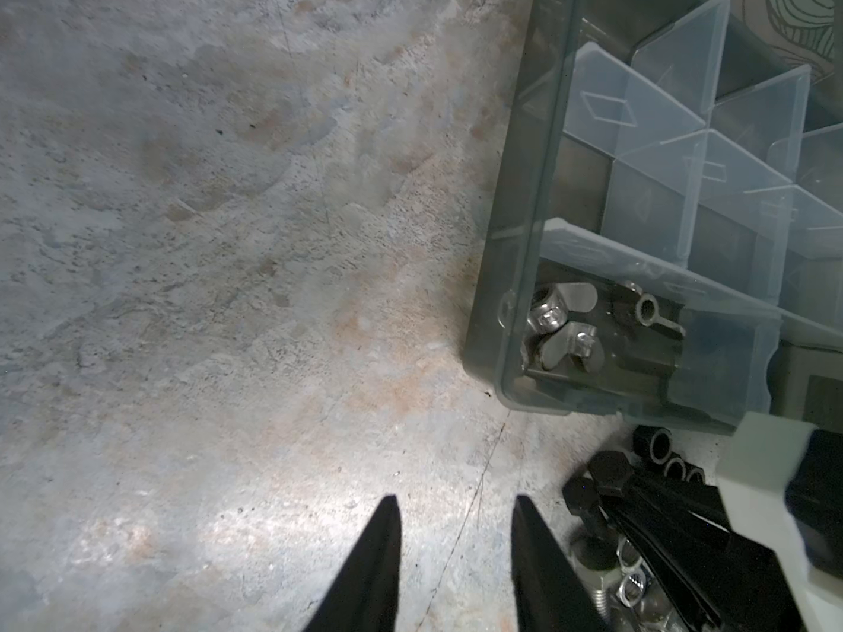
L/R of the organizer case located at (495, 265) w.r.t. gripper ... Right
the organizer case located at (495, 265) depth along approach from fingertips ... 4 inches
